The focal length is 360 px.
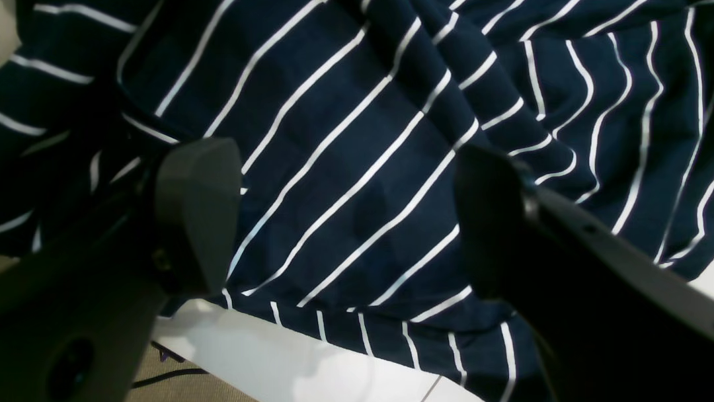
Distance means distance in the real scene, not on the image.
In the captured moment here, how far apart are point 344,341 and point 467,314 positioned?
0.250ft

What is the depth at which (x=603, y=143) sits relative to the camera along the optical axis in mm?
226

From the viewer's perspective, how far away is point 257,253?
200 millimetres

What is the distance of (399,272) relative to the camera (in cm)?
21.2

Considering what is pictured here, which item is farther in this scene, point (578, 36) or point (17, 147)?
point (578, 36)

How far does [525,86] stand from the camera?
212 mm

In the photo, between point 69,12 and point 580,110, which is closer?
point 69,12

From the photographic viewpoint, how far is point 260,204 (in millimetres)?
198

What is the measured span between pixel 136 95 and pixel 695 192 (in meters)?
0.334

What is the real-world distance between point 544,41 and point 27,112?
266mm

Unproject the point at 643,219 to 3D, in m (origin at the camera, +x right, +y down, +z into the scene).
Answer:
(0.175, 0.011, 0.227)

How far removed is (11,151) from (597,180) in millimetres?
311

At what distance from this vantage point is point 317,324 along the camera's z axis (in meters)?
0.220

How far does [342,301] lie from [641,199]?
0.630 ft

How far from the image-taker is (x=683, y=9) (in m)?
0.222

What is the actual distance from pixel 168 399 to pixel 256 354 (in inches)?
36.33

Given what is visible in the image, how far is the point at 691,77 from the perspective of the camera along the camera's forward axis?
0.225 metres

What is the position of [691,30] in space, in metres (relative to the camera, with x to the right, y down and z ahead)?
(0.204, -0.104, 0.224)

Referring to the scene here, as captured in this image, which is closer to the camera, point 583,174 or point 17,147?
point 17,147

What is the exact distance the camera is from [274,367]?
0.230 metres

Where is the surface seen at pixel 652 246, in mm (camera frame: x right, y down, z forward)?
(182, 28, 230)
